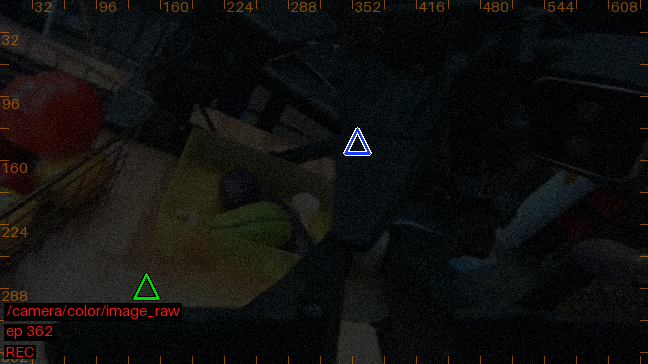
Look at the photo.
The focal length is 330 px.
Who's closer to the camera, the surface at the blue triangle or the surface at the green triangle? The surface at the blue triangle, I think.
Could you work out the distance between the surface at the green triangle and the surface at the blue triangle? 31.5 centimeters
